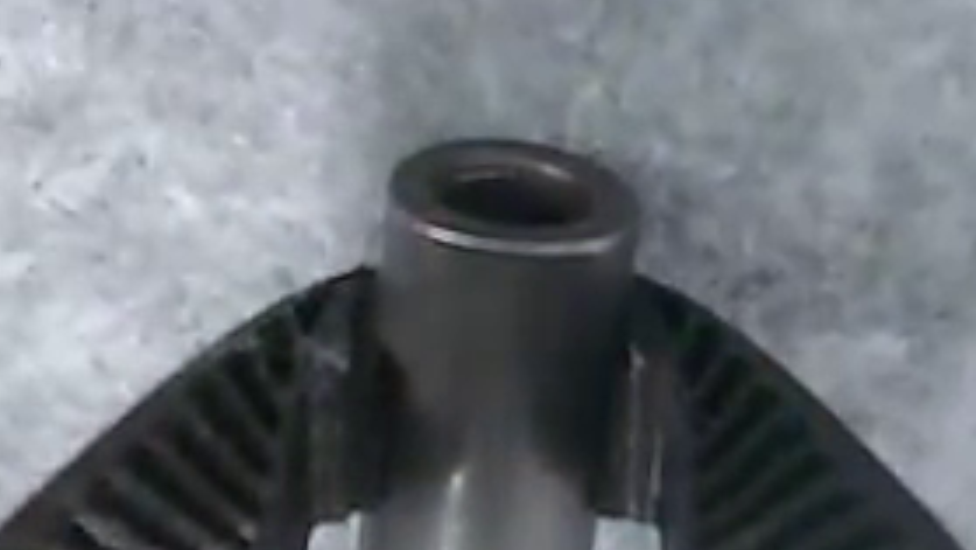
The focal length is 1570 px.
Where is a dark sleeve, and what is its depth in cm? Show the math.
Location: (498, 387)
Edge pixels: (313, 407), (659, 391)
Size in pixels = sqrt((659 - 313)**2 + (407 - 391)**2) = 346 px
Actual size ~ 2.4 cm
Depth = focal length * actual size / size in pixels = 1570 * 2.4 / 346 = 10.9 cm
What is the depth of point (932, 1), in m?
0.12
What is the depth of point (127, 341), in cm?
12.7
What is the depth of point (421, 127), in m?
0.12
